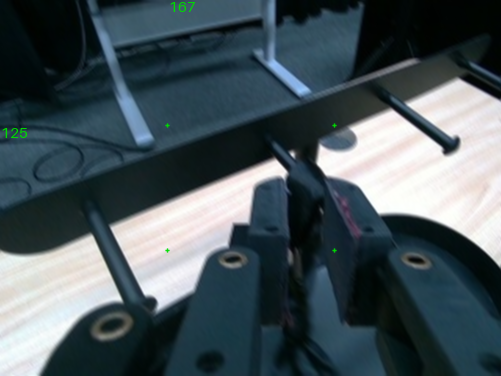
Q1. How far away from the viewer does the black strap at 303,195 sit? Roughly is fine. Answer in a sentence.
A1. The camera sees the black strap at 303,195 at a depth of 0.10 meters.

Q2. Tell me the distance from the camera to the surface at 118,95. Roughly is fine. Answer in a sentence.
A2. The surface at 118,95 appears at a camera distance of 1.56 meters.

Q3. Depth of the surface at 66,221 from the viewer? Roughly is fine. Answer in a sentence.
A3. Along the camera's viewing axis, the surface at 66,221 is 0.11 meters out.

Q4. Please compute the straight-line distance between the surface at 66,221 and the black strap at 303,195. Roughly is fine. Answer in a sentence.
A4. The black strap at 303,195 lies at a distance from the surface at 66,221 of about 0.07 meters.

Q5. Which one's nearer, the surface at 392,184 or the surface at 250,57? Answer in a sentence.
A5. Of the two, the surface at 392,184 and the surface at 250,57, the one nearest the camera is the surface at 392,184.

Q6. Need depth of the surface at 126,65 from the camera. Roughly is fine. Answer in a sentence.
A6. In camera coordinates, the surface at 126,65 has a depth of 1.84 meters.

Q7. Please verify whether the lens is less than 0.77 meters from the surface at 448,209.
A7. Yes.

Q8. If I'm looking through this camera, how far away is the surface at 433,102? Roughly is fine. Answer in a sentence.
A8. From the viewpoint of this photo, the surface at 433,102 is 0.46 meters away.

